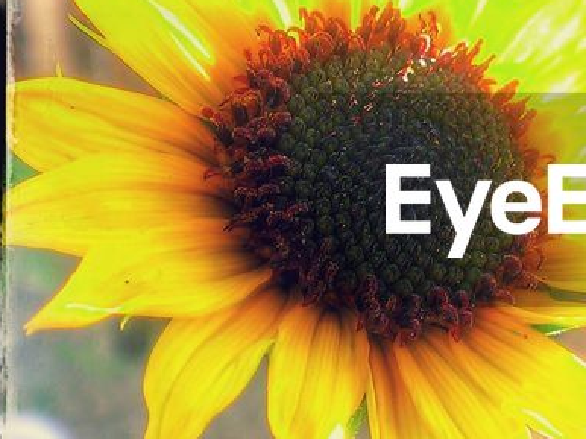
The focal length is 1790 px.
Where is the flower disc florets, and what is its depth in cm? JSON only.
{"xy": [340, 163], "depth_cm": 27.1}
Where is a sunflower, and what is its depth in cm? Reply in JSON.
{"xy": [318, 148], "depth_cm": 27.4}
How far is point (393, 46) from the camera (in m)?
0.287
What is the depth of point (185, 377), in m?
0.273
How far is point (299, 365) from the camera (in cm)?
27.2
